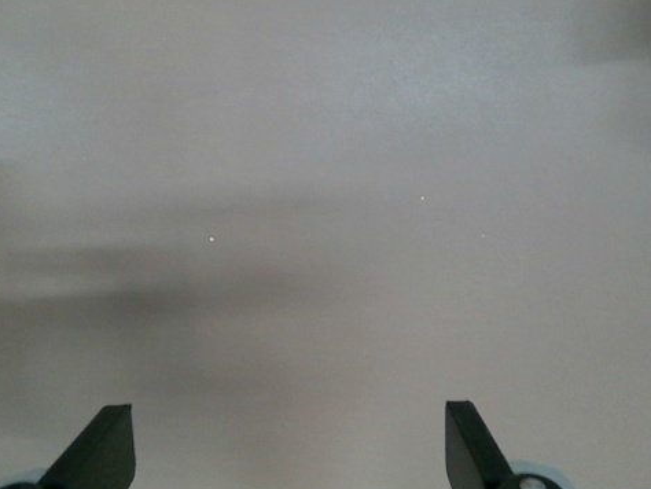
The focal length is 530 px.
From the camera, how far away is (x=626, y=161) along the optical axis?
579 mm

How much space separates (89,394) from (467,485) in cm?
64.3

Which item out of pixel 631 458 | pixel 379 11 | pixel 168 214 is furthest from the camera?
pixel 631 458

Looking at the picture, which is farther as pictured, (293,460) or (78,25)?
(293,460)

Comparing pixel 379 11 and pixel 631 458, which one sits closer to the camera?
pixel 379 11

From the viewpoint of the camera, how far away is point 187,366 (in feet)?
2.150

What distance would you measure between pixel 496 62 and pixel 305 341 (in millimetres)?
383

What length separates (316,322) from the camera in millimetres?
635

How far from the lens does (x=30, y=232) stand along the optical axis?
0.625m

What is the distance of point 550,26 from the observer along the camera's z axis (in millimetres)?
551

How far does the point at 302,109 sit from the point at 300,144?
0.039m

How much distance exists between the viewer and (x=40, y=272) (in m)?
0.636

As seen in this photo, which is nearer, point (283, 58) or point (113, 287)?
point (283, 58)

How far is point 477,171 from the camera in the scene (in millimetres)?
588

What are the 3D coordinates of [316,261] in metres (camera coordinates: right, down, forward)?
(-0.010, 0.019, 0.619)

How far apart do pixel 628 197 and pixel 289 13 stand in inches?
16.77

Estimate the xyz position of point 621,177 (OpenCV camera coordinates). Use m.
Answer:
(0.328, -0.074, 0.583)

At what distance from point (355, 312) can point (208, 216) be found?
205mm

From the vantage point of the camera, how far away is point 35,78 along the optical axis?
1.919 feet

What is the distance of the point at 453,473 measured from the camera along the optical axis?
144mm

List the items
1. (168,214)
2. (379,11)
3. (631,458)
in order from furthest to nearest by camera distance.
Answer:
1. (631,458)
2. (168,214)
3. (379,11)

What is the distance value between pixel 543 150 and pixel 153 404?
553mm

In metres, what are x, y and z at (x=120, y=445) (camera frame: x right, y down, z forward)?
(-0.056, 0.055, 0.147)
